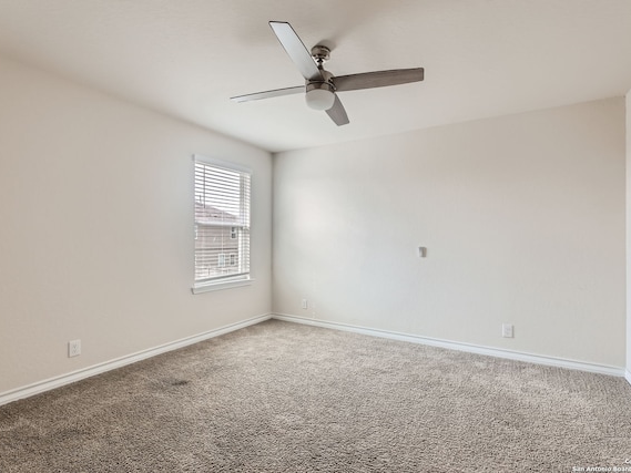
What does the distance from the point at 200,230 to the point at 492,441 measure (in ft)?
10.7

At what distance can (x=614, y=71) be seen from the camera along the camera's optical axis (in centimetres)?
247

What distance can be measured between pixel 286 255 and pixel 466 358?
8.41 feet

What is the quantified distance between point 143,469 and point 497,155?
372 cm

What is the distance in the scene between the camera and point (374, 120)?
11.6 feet

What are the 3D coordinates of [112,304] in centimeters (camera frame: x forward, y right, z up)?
(306, -178, -59)

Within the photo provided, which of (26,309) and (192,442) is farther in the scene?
(26,309)

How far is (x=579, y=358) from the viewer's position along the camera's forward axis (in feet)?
9.98

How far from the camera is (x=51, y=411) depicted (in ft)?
7.54

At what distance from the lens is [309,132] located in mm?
3984

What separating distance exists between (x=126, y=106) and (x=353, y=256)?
9.32ft

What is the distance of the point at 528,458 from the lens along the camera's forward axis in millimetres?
1812

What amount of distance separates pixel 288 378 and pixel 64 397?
63.8 inches

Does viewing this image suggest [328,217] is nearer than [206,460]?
No

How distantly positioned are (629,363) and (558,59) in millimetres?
2473

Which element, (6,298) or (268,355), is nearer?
(6,298)

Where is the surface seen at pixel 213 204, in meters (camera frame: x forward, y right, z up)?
(4.05, -1.19, 0.38)

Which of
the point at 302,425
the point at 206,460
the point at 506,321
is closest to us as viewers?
the point at 206,460

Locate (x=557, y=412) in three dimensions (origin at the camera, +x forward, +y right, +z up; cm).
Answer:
(228, 162, -118)

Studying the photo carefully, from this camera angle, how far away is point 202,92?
2.94 m

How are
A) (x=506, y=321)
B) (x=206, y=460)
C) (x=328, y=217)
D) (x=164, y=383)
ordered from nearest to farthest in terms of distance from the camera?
(x=206, y=460) → (x=164, y=383) → (x=506, y=321) → (x=328, y=217)

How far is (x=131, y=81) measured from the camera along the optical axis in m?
2.75

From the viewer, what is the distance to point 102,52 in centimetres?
233
